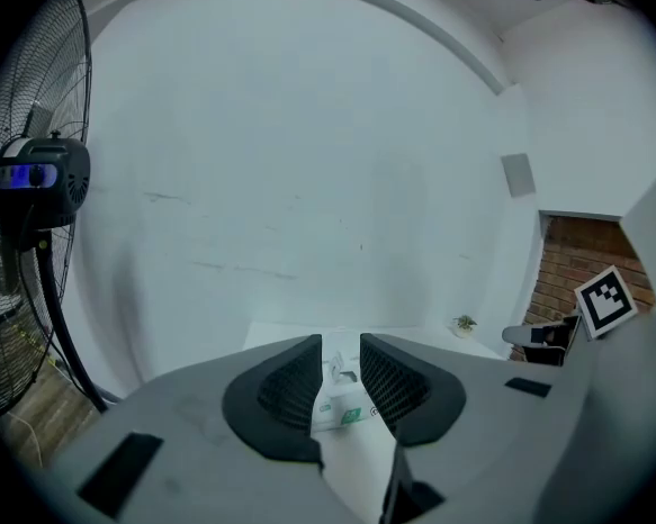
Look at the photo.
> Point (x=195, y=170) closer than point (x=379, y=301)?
yes
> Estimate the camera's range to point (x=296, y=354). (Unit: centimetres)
Approximately 8.7 cm.
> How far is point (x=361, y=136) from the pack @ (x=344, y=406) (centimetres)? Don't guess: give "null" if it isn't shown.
58.6 cm or so.
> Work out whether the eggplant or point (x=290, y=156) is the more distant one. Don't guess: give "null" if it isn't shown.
null
